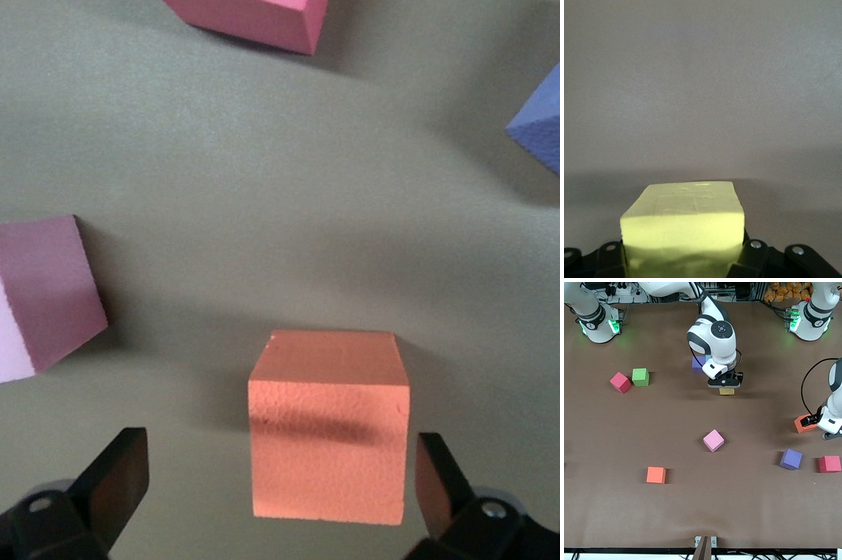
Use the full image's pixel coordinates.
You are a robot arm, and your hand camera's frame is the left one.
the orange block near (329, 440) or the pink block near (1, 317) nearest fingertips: the orange block
